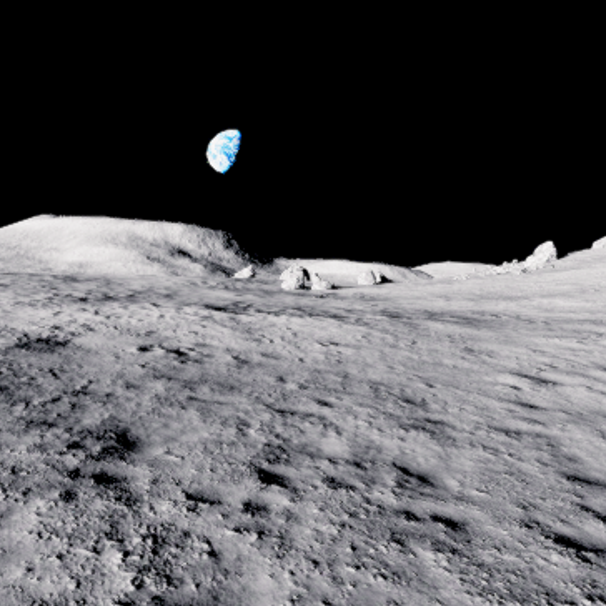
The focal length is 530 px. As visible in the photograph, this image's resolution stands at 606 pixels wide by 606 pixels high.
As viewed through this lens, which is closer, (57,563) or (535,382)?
(57,563)

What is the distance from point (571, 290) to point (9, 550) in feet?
147

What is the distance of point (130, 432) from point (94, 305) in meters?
23.4

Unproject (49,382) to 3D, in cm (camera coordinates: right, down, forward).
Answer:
(-530, 156, 1230)

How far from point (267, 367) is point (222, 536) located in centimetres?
920

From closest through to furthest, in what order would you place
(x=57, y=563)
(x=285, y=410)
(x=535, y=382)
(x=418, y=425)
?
(x=57, y=563), (x=418, y=425), (x=285, y=410), (x=535, y=382)

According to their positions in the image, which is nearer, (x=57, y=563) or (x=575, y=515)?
(x=57, y=563)

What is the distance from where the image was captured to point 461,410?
11215 millimetres

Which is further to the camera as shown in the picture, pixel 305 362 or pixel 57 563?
pixel 305 362

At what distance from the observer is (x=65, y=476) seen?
7154mm

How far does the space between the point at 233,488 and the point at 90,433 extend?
303cm

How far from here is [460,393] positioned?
1264 centimetres

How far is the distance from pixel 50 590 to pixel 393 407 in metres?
7.55

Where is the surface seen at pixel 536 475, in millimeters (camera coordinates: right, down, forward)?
(3391, 2429, 7852)

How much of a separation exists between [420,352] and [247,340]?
6.09 meters

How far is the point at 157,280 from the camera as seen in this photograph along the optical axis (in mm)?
68174

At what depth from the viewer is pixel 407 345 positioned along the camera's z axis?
63.9 ft

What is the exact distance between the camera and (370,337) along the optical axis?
840 inches

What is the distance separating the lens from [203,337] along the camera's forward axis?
65.7 feet

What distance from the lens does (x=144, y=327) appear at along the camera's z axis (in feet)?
72.4

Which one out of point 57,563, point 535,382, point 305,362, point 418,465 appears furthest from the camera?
point 305,362

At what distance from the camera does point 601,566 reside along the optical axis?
5.47 m

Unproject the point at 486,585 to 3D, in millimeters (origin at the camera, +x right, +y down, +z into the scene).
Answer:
(1679, 2482, 5104)
